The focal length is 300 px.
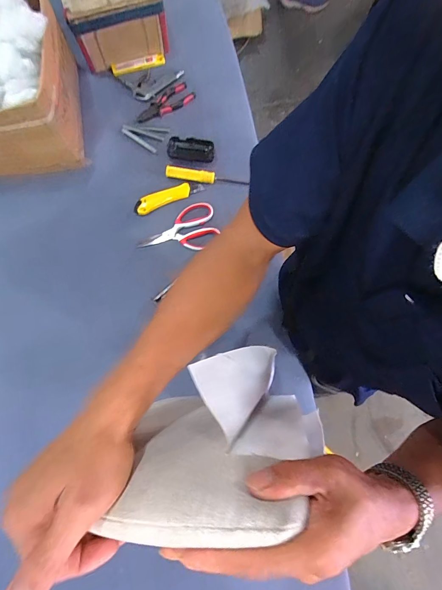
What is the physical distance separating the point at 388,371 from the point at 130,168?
66.3cm

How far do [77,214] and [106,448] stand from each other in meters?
0.594

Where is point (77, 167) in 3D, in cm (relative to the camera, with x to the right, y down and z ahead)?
(-34.1, -30.3, 71.9)

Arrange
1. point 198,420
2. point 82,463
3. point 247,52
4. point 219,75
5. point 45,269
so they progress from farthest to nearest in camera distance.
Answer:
point 247,52, point 219,75, point 45,269, point 198,420, point 82,463

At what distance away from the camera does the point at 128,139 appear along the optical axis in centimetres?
73.3

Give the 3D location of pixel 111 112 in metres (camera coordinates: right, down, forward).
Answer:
(-0.266, -0.445, 0.740)

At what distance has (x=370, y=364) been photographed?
0.350m

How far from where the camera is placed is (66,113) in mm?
644

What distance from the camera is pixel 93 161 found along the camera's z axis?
0.712 meters

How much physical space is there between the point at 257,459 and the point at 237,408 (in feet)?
0.169

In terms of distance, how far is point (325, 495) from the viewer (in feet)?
0.689

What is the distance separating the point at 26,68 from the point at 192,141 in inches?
13.34

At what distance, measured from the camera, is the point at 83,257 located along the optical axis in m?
0.722

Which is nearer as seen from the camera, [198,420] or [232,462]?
[232,462]

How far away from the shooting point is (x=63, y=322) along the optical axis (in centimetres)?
77.0

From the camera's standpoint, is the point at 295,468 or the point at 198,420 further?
the point at 198,420

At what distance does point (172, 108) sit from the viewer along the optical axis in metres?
0.748

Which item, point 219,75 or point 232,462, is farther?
point 219,75

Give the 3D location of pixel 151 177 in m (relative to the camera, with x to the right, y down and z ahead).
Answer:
(-0.164, -0.276, 0.714)

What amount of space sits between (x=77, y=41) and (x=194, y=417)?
2.833 feet

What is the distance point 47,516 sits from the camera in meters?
0.189

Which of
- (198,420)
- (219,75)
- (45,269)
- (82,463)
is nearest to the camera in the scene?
(82,463)

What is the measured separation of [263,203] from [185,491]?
25.6cm
